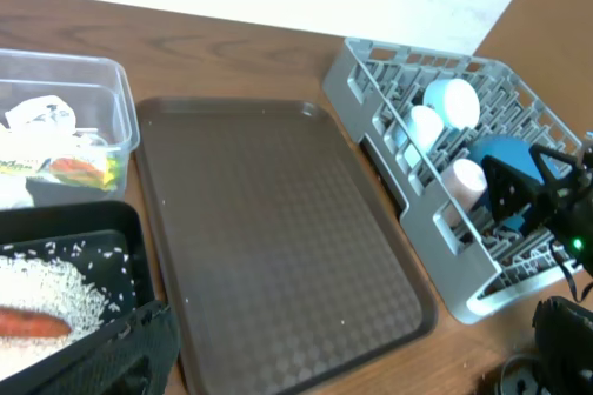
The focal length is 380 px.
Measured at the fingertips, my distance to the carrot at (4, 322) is 34 cm.
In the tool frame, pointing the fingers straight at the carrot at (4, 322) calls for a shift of 27 cm to the left and 15 cm down.
